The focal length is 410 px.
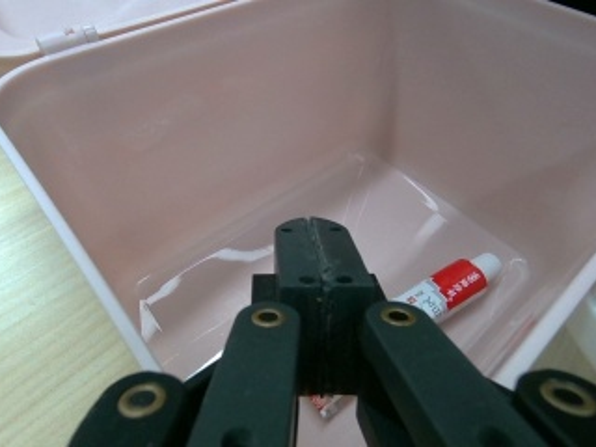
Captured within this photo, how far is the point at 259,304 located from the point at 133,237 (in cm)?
16.8

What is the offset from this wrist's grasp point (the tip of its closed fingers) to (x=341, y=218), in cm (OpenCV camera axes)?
(2.6, -1.1, 15.9)

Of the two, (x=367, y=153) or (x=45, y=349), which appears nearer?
(x=45, y=349)

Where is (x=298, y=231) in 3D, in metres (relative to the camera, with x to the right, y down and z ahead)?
(0.000, 0.002, 0.108)

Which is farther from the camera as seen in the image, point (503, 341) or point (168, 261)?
point (168, 261)

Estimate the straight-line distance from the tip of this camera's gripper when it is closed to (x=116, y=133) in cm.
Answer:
12.2

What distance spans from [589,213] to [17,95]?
27.5 centimetres

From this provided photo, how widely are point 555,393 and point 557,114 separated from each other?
0.20 metres

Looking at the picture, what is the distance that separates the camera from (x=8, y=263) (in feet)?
0.80

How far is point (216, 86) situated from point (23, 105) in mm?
91

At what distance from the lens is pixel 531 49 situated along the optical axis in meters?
0.21

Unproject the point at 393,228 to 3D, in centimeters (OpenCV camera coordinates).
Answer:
(6.2, 0.3, 26.7)

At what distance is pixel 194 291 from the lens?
0.748 ft

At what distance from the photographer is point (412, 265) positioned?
0.25m

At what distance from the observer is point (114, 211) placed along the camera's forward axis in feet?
0.67

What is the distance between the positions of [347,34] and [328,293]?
22.0cm

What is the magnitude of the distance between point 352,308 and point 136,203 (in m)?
0.16

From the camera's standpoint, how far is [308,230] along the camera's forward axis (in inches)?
4.32

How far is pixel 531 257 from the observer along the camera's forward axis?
253 mm

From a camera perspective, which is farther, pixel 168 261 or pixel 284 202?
pixel 284 202

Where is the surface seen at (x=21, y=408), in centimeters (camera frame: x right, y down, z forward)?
(-13.1, 8.8, 18.3)

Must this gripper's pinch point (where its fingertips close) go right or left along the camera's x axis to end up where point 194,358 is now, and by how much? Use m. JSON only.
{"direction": "left", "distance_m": 0.055}

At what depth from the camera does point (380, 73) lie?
279 millimetres

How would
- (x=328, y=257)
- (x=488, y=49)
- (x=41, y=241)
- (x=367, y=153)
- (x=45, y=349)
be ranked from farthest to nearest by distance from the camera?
(x=367, y=153), (x=41, y=241), (x=488, y=49), (x=45, y=349), (x=328, y=257)

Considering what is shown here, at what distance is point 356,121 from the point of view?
0.30 metres

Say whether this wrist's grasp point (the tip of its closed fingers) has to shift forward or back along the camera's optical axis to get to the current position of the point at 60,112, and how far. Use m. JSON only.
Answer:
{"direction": "forward", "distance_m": 0.048}

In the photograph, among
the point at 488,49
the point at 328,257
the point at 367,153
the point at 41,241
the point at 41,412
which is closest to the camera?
the point at 328,257
